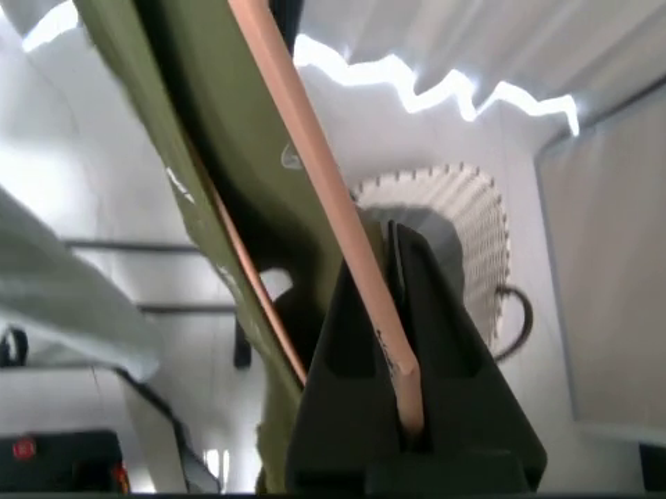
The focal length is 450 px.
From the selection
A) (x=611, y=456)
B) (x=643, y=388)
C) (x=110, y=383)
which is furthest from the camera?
(x=611, y=456)

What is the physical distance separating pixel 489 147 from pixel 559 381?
0.735 m

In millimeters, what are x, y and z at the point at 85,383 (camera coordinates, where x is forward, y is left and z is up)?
(764, 420, -227)

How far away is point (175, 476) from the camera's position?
77.8 cm

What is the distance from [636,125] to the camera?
3.683ft

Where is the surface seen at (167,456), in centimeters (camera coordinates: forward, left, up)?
(77.4, 28.6, -35.9)

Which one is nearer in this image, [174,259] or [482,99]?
[174,259]

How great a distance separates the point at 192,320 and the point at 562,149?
1.182 metres

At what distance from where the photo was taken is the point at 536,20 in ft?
3.512

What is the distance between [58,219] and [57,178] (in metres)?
0.104

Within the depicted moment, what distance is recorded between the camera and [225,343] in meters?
1.077

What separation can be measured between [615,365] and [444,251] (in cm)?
58.5

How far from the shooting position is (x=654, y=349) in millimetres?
1033

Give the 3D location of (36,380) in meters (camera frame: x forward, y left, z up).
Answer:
(0.751, 0.494, -0.219)

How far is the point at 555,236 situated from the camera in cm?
133.7

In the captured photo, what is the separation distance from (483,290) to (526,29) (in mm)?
729

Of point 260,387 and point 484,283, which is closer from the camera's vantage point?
point 484,283

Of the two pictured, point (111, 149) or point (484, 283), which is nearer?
point (484, 283)

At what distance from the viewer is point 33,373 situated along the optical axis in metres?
0.751

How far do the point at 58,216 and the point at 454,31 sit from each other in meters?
1.067

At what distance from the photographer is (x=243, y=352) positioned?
3.511 ft

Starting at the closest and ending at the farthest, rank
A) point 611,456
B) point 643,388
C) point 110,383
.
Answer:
point 110,383 → point 643,388 → point 611,456

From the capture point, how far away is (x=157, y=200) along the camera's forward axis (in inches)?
43.83
